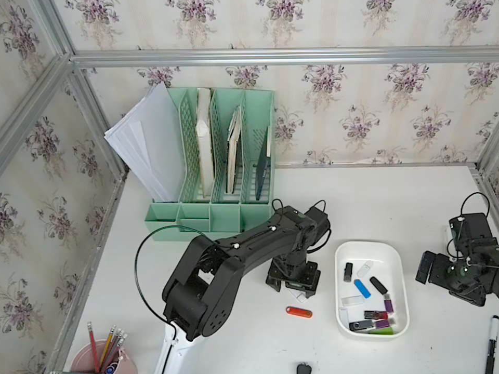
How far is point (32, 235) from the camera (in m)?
0.86
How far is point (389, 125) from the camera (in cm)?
116.9
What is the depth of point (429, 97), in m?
1.10
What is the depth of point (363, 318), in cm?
90.1
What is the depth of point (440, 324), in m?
0.89
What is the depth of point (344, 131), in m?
1.19
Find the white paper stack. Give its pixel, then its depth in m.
(148, 137), 0.965 m
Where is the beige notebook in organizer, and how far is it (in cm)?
(233, 158), 104.4 cm
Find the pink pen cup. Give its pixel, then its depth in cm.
(84, 366), 77.1 cm
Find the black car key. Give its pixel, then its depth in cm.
(303, 371), 79.8 cm
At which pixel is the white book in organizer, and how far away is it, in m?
(203, 128), 0.941 m
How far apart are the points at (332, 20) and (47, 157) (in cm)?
76.6
